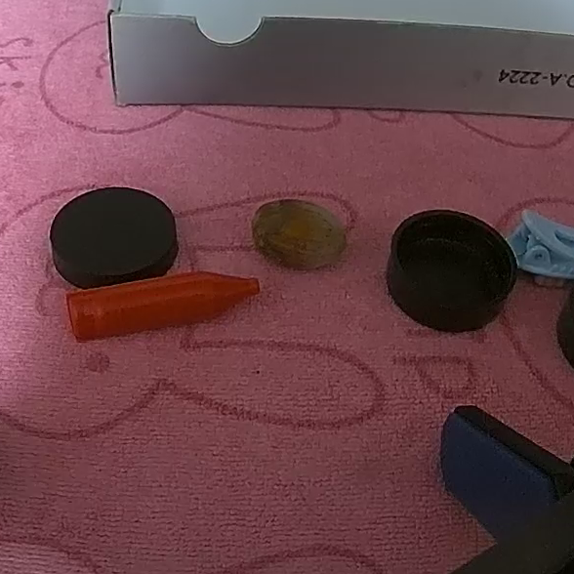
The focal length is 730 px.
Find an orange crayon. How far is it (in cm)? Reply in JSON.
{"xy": [183, 297], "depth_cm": 17.4}
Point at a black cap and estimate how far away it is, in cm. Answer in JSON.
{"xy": [106, 235], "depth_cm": 18.9}
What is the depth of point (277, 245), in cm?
18.4
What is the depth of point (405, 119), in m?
0.24
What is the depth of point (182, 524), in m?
0.14
